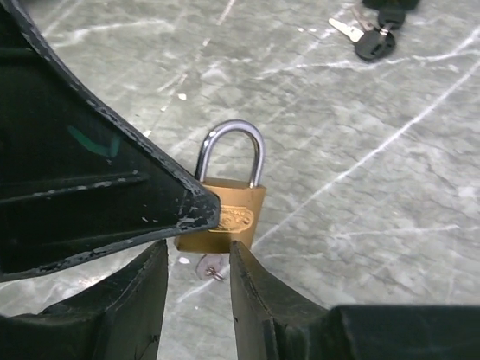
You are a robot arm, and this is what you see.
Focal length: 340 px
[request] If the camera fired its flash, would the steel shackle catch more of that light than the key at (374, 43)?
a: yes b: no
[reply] a
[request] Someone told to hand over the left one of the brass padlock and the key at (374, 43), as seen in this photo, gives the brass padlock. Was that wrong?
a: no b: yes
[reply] a
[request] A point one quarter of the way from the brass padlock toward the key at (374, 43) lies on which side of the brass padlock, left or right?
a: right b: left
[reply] a
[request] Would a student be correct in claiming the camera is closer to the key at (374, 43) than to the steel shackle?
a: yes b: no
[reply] b
